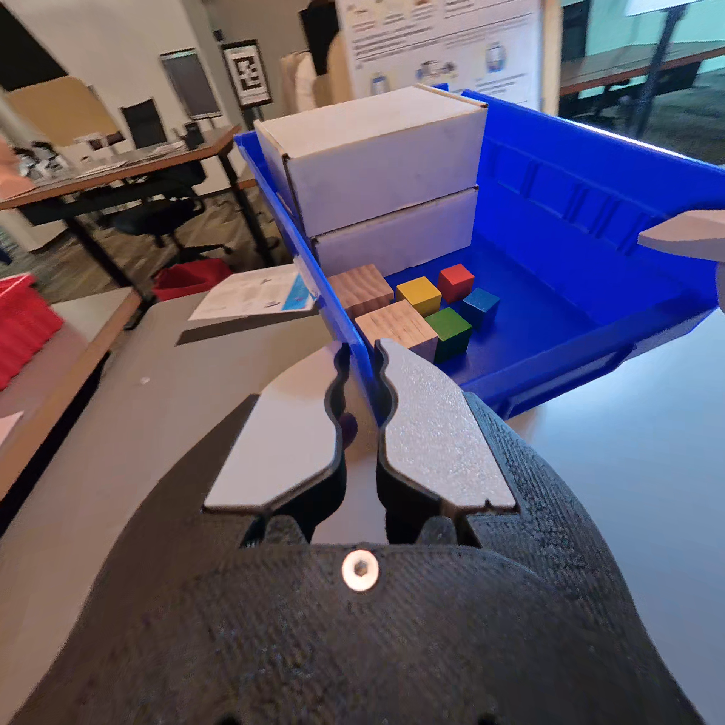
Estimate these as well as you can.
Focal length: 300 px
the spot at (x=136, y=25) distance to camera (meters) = 3.0
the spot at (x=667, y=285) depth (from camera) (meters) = 0.2
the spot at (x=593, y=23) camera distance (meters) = 2.9
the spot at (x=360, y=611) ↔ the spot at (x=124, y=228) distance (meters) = 2.8
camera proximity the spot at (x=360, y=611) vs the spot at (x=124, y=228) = spot at (x=360, y=611)
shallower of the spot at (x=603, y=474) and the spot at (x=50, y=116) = spot at (x=603, y=474)
